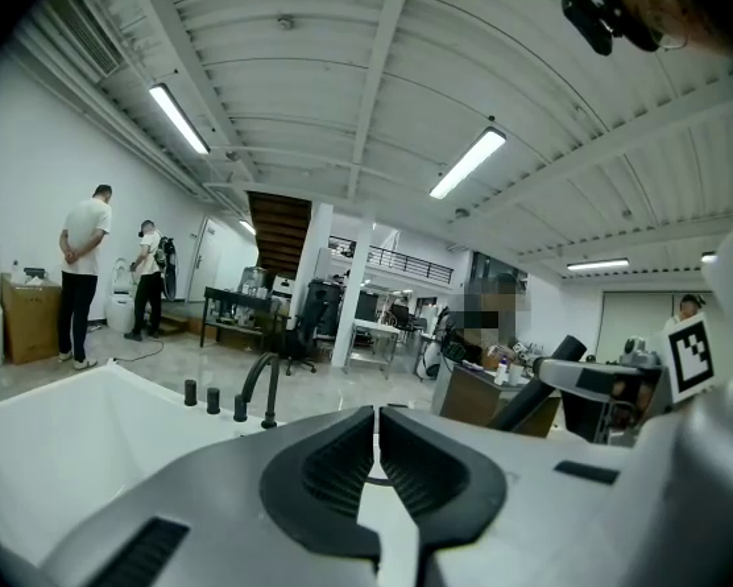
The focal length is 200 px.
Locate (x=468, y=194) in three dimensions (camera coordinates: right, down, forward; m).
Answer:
(1.503, -1.503, 2.643)

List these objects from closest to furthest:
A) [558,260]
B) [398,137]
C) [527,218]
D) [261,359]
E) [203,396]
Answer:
[261,359], [203,396], [398,137], [527,218], [558,260]

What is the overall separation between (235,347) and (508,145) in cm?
449.1

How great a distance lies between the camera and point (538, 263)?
13.134 feet

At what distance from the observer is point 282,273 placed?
411.7 cm

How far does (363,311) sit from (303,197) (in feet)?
7.66

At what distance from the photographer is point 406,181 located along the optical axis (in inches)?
100.00

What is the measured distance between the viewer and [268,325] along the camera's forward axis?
117.52 inches

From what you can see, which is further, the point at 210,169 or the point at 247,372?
the point at 210,169

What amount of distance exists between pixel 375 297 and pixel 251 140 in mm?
3266

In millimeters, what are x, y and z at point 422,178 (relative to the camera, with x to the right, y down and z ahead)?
(781, -1649, 2605)

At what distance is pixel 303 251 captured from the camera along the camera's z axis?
3.48 metres

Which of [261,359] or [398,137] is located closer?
[261,359]

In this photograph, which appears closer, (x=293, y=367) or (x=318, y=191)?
(x=293, y=367)

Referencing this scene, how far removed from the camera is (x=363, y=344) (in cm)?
378.3

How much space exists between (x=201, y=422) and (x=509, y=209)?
3921 mm

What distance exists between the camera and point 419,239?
22.668ft

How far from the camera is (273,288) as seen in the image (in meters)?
3.95

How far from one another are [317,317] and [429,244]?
18.363 feet

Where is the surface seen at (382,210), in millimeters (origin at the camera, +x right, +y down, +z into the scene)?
(283, -1476, 3415)

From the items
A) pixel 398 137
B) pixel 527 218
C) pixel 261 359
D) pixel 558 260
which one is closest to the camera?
pixel 261 359

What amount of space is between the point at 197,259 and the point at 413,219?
4.91 m

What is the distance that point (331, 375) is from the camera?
106.58 inches
